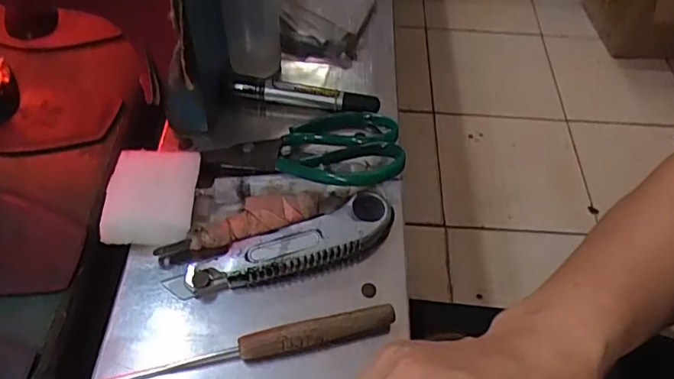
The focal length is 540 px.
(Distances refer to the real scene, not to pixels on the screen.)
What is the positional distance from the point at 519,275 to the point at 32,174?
1143 mm

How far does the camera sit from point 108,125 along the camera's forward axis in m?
0.483

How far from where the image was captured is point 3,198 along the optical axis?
0.426m

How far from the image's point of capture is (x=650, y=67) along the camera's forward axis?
1600mm

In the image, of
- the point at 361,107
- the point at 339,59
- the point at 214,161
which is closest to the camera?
the point at 214,161

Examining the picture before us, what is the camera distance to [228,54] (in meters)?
0.506

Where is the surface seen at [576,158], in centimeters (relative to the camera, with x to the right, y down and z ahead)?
(68.5, -8.8, 155.4)

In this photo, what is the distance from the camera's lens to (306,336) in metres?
0.344

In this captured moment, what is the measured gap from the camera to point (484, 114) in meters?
1.666

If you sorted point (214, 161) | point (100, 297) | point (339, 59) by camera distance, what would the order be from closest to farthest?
point (100, 297), point (214, 161), point (339, 59)

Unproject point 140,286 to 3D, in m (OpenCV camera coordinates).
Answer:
(-0.135, 0.067, 0.374)

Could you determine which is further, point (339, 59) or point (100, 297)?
point (339, 59)

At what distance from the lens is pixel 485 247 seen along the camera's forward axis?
4.487 feet

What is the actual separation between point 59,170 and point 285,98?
0.651ft

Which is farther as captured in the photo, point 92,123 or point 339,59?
point 339,59

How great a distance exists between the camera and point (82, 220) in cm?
41.2

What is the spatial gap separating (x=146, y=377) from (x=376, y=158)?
0.760ft

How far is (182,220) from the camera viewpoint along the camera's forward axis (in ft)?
1.258

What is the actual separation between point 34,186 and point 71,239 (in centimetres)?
7.1

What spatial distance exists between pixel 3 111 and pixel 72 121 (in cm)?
6.6

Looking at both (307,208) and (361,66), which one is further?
(361,66)

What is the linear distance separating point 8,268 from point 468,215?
3.859ft

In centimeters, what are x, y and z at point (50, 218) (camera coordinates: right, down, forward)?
(-21.7, 2.2, 41.2)
